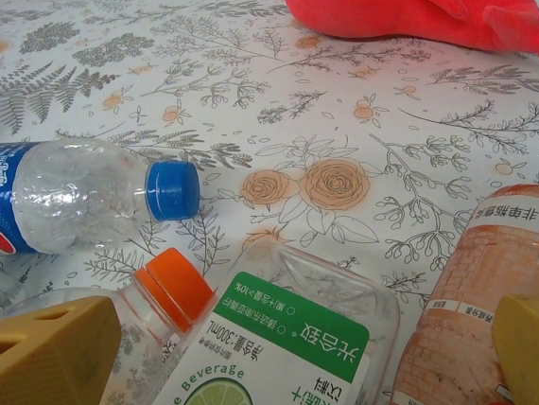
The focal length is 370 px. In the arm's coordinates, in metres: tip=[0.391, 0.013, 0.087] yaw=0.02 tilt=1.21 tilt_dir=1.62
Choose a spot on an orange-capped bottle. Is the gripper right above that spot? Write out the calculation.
Orange-capped bottle: at (170, 285)
Going straight down, the gripper lands at: (314, 356)
Offset right in the picture ≈ -0.052 m
Offset up in the picture ≈ 0.025 m
Picture right, in the arm's axes = (cos(yaw), sin(yaw)) = (cos(0.02), sin(0.02)) = (1.000, 0.020)
Picture up, in the arm's axes = (-sin(yaw), cos(yaw)) = (-0.020, 1.000)
Move = offset right × picture right + offset up × picture up = -0.052 × (1.000, 0.020) + 0.025 × (-0.020, 1.000) = (-0.052, 0.024) m
New position = tip + move = (0.391, 0.013) + (-0.052, 0.024) = (0.339, 0.037) m
Length of the move = √((-0.052)² + 0.024²) = 0.057 m
Lined up (within 0.02 m)? 0.057 ≥ 0.02, so no
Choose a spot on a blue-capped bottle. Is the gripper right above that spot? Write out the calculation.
Blue-capped bottle: at (85, 195)
Going straight down, the gripper lands at: (314, 356)
Offset right in the picture ≈ -0.104 m
Offset up in the picture ≈ 0.072 m
Picture right, in the arm's axes = (cos(yaw), sin(yaw)) = (cos(0.02), sin(0.02)) = (1.000, 0.020)
Picture up, in the arm's axes = (-sin(yaw), cos(yaw)) = (-0.020, 1.000)
Move = offset right × picture right + offset up × picture up = -0.104 × (1.000, 0.020) + 0.072 × (-0.020, 1.000) = (-0.105, 0.070) m
New position = tip + move = (0.391, 0.013) + (-0.105, 0.070) = (0.286, 0.083) m
Length of the move = √((-0.105)² + 0.070²) = 0.126 m
Lined up (within 0.02 m)? 0.126 ≥ 0.02, so no
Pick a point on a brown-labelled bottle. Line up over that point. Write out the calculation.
Brown-labelled bottle: at (492, 265)
Going straight down, the gripper lands at: (314, 356)
Offset right in the picture ≈ 0.056 m
Offset up in the picture ≈ 0.020 m
Picture right, in the arm's axes = (cos(yaw), sin(yaw)) = (cos(0.02), sin(0.02)) = (1.000, 0.020)
Picture up, in the arm's axes = (-sin(yaw), cos(yaw)) = (-0.020, 1.000)
Move = offset right × picture right + offset up × picture up = 0.056 × (1.000, 0.020) + 0.020 × (-0.020, 1.000) = (0.056, 0.021) m
New position = tip + move = (0.391, 0.013) + (0.056, 0.021) = (0.447, 0.034) m
Length of the move = √(0.056² + 0.021²) = 0.060 m
Lined up to begin with (within 0.02 m)? 0.060 ≥ 0.02, so no
